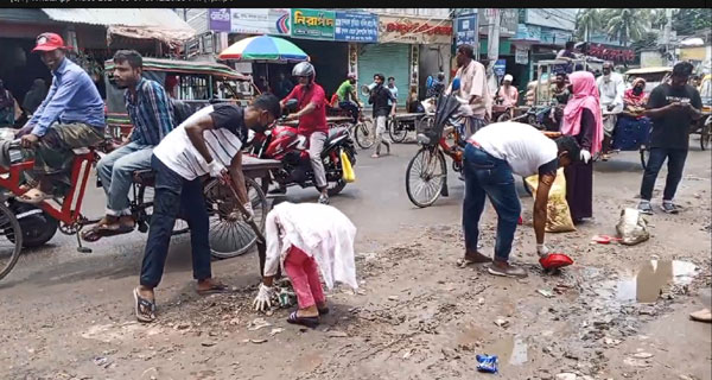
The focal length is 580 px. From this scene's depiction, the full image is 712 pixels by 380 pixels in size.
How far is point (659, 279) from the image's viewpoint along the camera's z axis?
4.73 metres

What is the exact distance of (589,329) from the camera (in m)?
3.74

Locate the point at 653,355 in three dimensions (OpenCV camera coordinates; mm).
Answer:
(1711, 953, 3357)

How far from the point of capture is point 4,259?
15.7 feet

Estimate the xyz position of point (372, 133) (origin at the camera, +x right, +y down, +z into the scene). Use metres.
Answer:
(0.39, -1.36, 14.06)

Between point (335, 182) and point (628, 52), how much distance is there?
98.2ft

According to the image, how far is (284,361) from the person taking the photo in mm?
3223

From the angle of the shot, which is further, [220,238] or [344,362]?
[220,238]

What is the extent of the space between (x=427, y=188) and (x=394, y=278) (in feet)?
9.33

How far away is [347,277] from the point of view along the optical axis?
354 cm

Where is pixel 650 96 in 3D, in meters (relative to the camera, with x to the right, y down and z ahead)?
(3.40, -1.07, 6.72)

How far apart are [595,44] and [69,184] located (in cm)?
3088

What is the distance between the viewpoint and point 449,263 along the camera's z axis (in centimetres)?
500

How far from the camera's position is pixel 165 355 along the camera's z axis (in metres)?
3.27

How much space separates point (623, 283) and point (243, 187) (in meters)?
3.06

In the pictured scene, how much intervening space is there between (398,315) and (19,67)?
45.6 feet

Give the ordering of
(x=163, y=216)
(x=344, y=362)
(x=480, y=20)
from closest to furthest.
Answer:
1. (x=344, y=362)
2. (x=163, y=216)
3. (x=480, y=20)

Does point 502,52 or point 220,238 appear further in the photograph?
point 502,52

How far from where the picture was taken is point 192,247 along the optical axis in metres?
4.28

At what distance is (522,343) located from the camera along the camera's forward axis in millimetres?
3527

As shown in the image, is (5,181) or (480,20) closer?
(5,181)

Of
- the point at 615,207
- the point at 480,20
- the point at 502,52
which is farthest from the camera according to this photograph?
the point at 502,52

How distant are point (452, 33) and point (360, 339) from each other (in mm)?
20265
